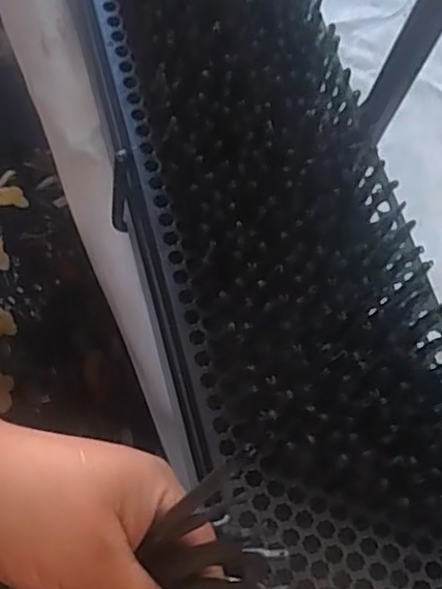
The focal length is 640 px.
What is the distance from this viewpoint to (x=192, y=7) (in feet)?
1.264

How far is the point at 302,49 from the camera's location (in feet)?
1.277

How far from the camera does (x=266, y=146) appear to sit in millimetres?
349

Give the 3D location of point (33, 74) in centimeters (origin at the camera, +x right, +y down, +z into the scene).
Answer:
(-15.4, -17.2, 54.3)

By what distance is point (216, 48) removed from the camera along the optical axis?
0.375 metres

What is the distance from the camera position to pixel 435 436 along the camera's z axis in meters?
0.292

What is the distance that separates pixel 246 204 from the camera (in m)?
0.330

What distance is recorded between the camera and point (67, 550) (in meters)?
0.215

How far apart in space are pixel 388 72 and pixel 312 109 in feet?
0.179

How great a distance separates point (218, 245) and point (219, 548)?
0.147m

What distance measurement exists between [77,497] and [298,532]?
0.119 meters

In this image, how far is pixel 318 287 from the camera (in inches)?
12.46

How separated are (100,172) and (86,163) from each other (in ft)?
0.057

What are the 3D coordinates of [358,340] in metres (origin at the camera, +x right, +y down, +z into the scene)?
(0.062, 0.024, 0.305)

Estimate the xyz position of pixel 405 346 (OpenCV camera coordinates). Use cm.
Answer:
(8.3, 2.7, 30.7)

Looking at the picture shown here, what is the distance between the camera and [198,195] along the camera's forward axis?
330 millimetres
